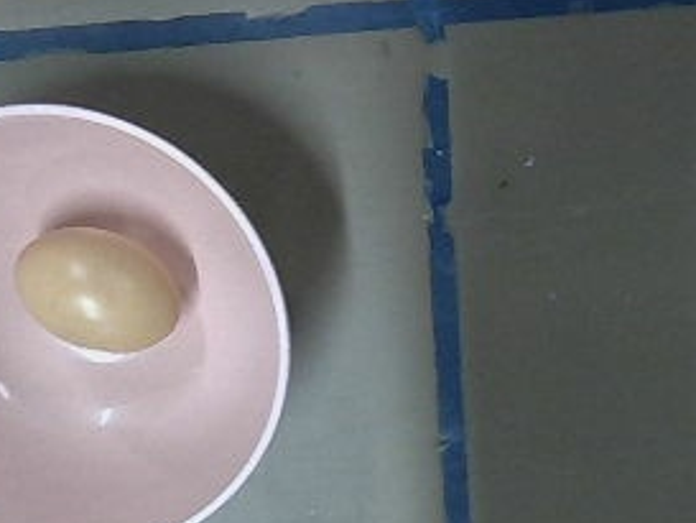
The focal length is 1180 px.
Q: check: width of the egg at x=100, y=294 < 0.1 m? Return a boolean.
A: true
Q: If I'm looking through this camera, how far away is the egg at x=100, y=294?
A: Roughly 0.400 m from the viewpoint.
